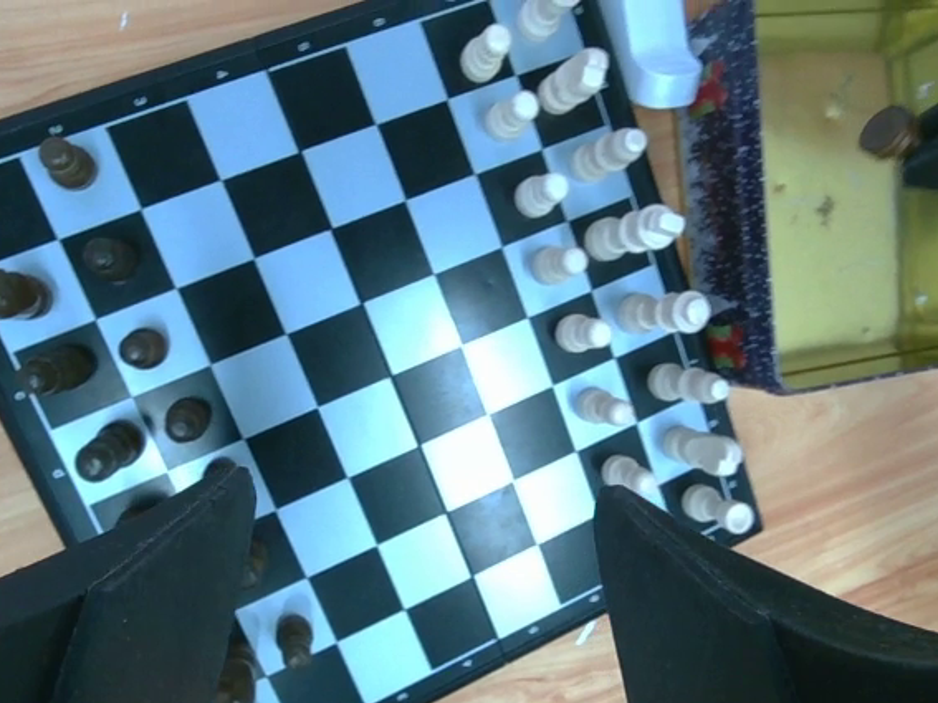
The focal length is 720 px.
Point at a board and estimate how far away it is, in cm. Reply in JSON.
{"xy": [306, 177], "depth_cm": 27.9}
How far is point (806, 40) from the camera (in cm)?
33.9
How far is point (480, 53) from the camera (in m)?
0.275
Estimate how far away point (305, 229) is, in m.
0.280
